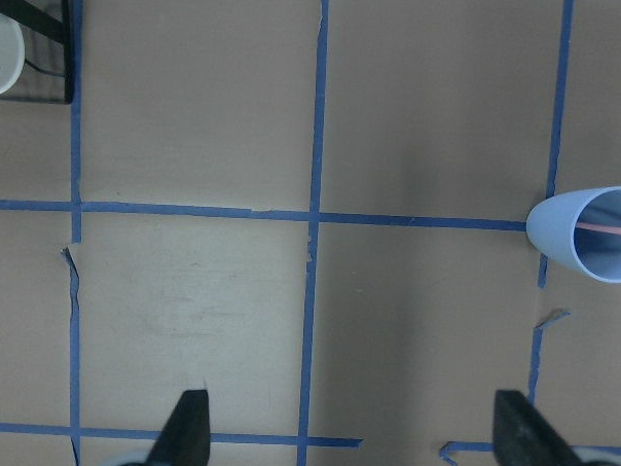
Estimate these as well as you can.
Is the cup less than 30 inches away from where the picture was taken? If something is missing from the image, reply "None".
Yes
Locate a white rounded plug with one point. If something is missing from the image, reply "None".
None
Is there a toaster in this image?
No
